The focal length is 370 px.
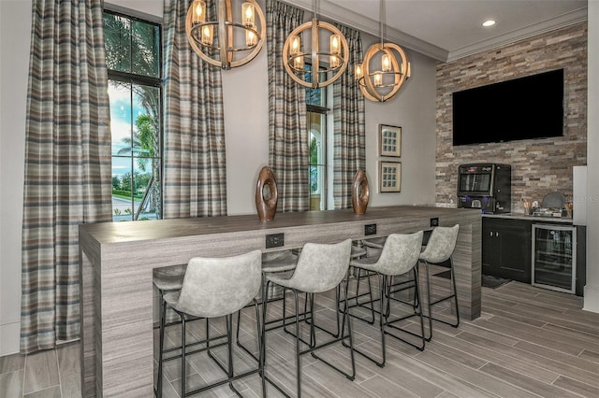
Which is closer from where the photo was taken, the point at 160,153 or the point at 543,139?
the point at 160,153

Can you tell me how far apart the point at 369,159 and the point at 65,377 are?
168 inches

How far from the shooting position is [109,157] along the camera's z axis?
10.4 ft

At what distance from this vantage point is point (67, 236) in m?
2.96

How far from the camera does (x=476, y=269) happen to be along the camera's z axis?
3512 millimetres

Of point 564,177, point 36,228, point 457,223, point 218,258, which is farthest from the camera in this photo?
point 564,177

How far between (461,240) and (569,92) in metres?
2.86

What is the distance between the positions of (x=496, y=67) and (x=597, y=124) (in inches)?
83.5

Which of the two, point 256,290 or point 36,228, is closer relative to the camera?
point 256,290

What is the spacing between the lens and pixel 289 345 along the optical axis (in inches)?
116

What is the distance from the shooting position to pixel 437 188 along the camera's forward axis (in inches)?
250

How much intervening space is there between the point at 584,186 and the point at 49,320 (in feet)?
17.3

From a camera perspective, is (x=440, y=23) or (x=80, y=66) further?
(x=440, y=23)

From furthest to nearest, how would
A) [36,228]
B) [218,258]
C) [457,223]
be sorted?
[457,223] > [36,228] > [218,258]

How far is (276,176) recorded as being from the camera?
4.19 meters

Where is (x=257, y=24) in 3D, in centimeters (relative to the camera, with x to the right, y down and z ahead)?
(-46, -193, 406)

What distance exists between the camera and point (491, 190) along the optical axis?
16.5ft

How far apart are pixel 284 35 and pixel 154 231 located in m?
3.07

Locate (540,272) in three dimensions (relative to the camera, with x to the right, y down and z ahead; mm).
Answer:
(2957, 902, 4516)

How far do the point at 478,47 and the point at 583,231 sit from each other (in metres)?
3.06

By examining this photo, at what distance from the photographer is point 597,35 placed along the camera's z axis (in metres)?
3.71

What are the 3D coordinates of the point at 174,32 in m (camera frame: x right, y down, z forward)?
(-1.17, -1.56, 3.45)

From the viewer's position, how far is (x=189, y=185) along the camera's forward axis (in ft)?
11.6
